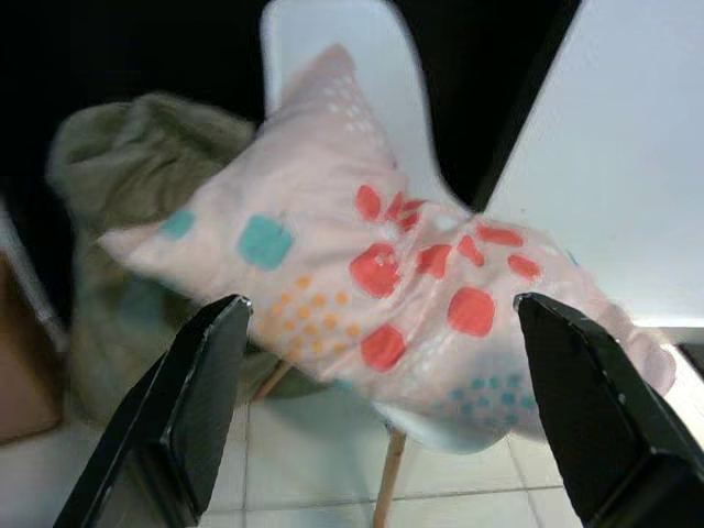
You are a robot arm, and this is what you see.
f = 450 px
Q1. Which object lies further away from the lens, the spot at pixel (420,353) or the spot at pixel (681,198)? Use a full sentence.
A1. Out of the spot at pixel (420,353) and the spot at pixel (681,198), the one further from the camera is the spot at pixel (681,198).

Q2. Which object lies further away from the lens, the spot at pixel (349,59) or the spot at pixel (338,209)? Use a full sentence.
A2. Out of the spot at pixel (349,59) and the spot at pixel (338,209), the one further from the camera is the spot at pixel (349,59).

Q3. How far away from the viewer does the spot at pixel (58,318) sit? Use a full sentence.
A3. The distance from the camera to the spot at pixel (58,318) comes out to 35.3 in.

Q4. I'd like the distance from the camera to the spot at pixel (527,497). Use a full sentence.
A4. The camera is separated from the spot at pixel (527,497) by 36.8 in.

